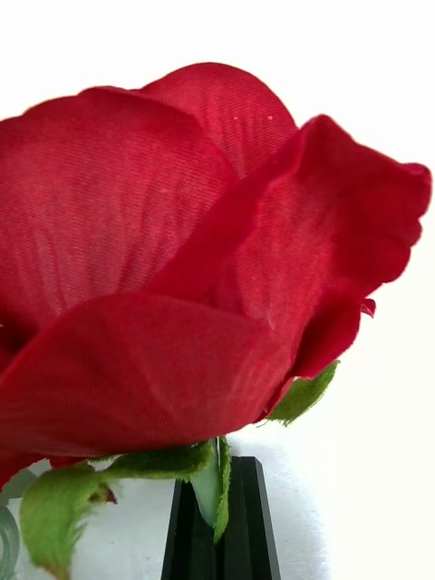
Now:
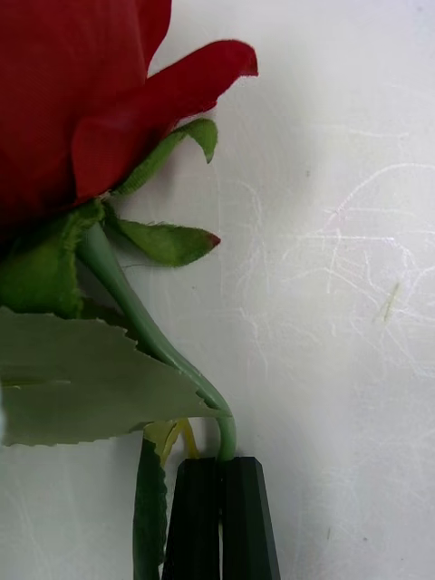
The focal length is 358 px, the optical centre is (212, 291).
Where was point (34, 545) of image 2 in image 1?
out of view
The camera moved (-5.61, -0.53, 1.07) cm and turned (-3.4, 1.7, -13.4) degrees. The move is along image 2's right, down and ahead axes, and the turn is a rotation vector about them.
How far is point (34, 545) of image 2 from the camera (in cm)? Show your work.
Match in image 1: out of view, so can't triangulate
Depth by eye: about 10.9 cm
